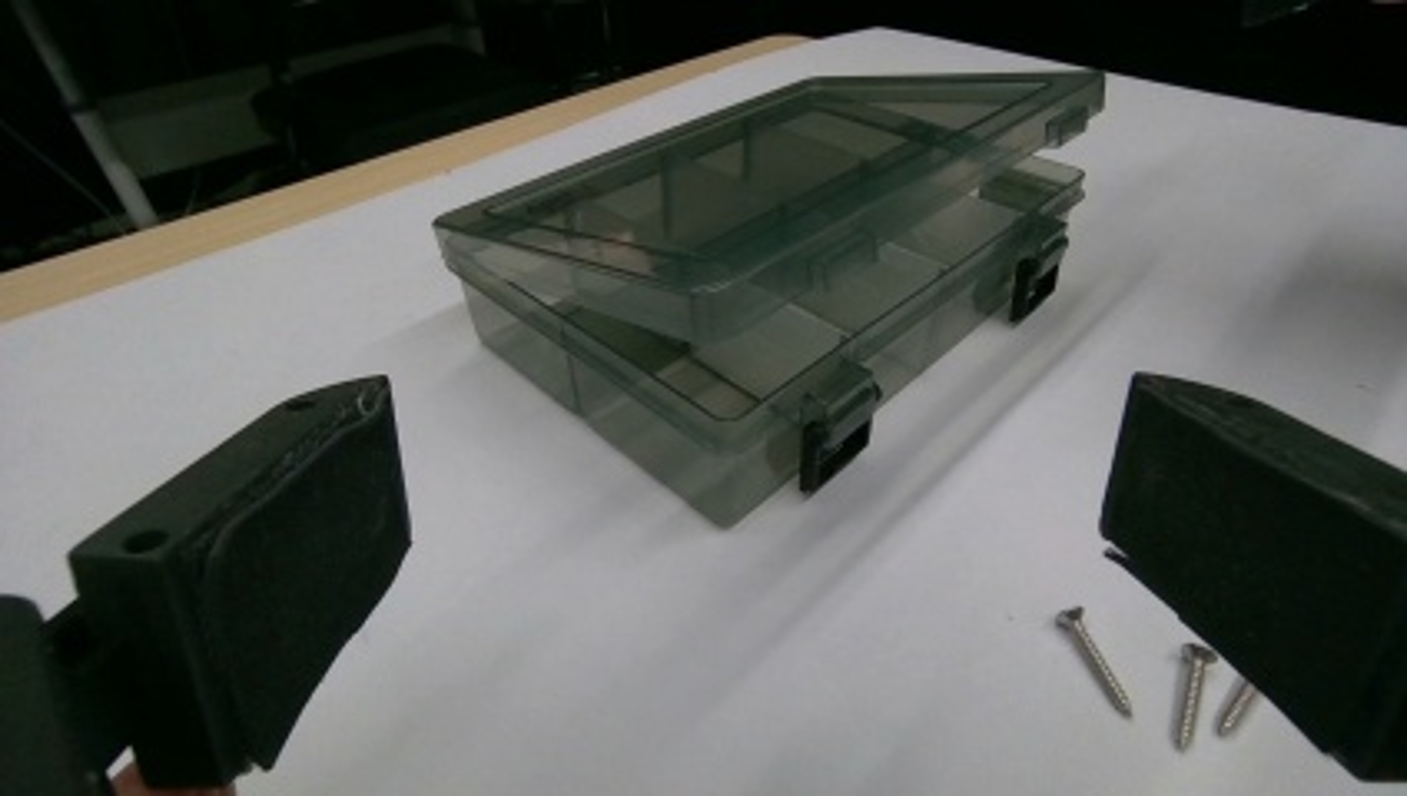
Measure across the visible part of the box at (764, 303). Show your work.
Actual span ≈ 20.5 cm
Edges: (539, 387), (1080, 187)
Span in the image = √((1080 − 539)² + (387 − 187)²) = 577 px
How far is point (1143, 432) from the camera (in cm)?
8.4
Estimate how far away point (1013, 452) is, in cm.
21.4
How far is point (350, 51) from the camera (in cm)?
141.1
